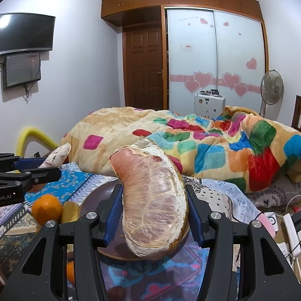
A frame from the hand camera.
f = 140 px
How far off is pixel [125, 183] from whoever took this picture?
11.2 centimeters
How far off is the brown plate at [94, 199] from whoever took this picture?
25.1 centimeters
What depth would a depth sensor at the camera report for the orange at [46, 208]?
18.1 centimeters
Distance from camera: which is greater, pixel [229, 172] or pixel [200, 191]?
pixel [229, 172]
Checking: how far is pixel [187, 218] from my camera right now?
8.8 centimeters
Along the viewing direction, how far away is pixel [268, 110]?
136.3 centimeters
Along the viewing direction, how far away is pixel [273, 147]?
37.8 centimeters
